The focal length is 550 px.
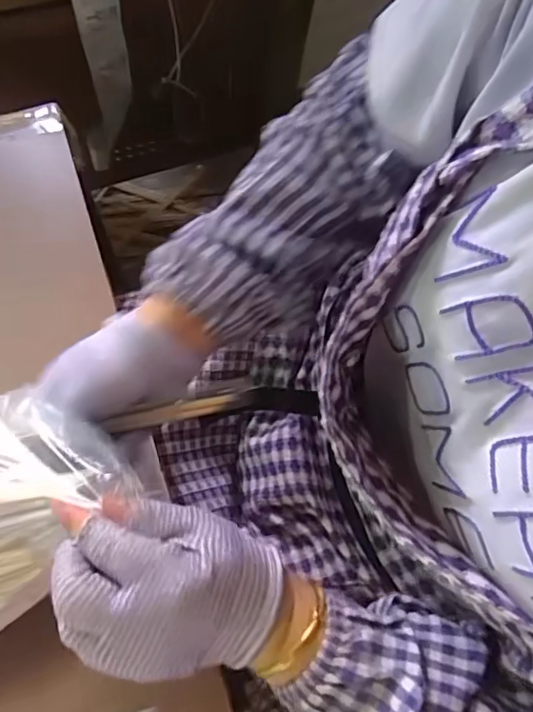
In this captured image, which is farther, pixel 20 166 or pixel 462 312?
pixel 20 166

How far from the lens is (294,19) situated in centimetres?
66.6

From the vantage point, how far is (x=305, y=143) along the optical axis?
0.343 metres

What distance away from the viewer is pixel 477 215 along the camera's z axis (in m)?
0.222

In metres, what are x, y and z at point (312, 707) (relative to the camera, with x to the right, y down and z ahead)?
(0.022, 0.175, 0.299)

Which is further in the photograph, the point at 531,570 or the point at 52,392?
the point at 52,392

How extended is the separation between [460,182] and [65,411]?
0.236 meters

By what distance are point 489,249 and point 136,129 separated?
28.99 inches

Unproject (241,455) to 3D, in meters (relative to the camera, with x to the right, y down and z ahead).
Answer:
(-0.024, 0.087, 0.505)

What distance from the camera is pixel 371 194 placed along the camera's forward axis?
34.9cm

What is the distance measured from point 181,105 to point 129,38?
149mm

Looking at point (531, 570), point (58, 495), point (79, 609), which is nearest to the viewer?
point (531, 570)

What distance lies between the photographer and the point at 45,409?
1.059 feet

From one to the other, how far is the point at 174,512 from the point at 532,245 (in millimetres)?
210

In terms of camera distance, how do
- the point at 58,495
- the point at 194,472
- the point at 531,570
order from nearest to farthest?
the point at 531,570
the point at 58,495
the point at 194,472

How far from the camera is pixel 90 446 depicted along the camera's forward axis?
30.9 centimetres

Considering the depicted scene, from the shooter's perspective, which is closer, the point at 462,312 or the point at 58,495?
the point at 462,312

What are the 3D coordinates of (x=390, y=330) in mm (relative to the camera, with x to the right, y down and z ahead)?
(61, -13, 281)

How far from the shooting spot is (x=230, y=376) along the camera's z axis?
502mm

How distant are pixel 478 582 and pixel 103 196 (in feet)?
3.180

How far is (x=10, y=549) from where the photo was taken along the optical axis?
0.320 m

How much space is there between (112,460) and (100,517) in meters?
0.035

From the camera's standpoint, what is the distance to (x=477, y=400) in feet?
0.786
